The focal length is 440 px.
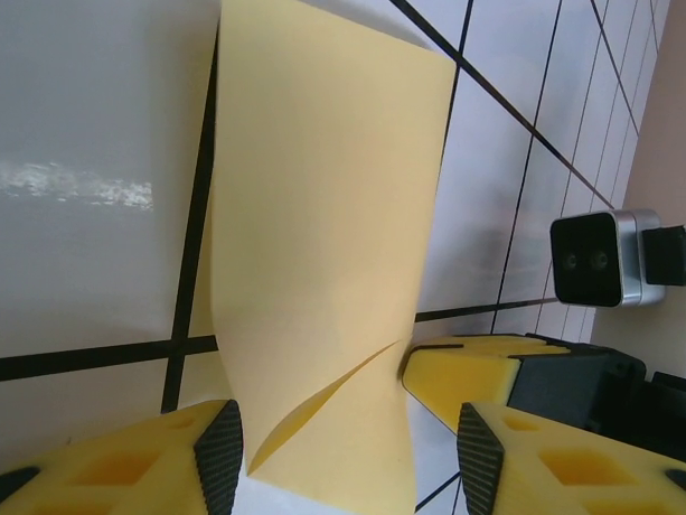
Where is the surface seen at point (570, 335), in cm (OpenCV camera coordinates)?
(23.0, 7.9, 44.5)

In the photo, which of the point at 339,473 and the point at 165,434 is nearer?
the point at 165,434

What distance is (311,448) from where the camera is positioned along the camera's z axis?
13.7cm

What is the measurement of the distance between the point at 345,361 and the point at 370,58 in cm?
9.1

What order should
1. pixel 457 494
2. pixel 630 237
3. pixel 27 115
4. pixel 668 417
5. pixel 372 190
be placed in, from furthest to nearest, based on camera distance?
1. pixel 457 494
2. pixel 630 237
3. pixel 668 417
4. pixel 372 190
5. pixel 27 115

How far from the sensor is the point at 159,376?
93 mm

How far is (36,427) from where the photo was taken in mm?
76

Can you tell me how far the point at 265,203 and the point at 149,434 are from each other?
5.6 cm

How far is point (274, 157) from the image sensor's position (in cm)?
10.6

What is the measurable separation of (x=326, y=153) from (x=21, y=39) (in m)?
0.069

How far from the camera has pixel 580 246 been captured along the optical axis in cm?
19.9

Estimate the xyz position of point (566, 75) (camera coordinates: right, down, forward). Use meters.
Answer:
(0.138, -0.112, 0.272)

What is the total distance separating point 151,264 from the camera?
8.7 cm

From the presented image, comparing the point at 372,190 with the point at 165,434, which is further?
the point at 372,190

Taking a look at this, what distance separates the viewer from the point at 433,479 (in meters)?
0.227

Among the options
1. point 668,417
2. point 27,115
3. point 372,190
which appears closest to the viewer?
point 27,115

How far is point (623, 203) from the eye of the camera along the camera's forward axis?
1.941 ft

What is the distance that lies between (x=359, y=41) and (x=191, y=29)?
0.052 metres

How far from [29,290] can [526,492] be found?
0.270ft

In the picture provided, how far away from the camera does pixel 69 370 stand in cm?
7.9

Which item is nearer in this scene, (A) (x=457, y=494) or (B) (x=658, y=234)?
(B) (x=658, y=234)

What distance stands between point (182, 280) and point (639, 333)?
0.185 metres

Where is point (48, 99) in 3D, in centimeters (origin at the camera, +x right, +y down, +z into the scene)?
(-4.6, -2.5, 6.9)
